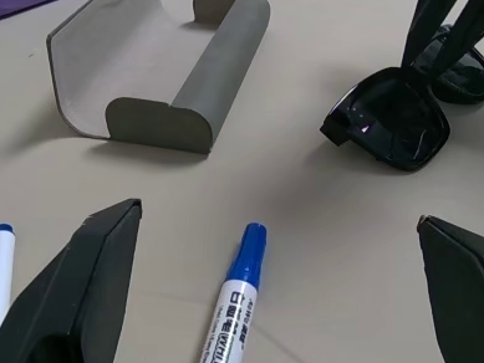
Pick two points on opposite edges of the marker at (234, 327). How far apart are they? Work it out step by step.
Real size ≈ 1.3 cm
Endpoints: (213, 321), (248, 331)
Size in the image = sqrt((248 - 213)^2 + (331 - 321)^2) = 36 px
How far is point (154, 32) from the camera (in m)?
0.358
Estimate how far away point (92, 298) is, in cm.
8.8
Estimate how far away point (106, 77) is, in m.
0.304
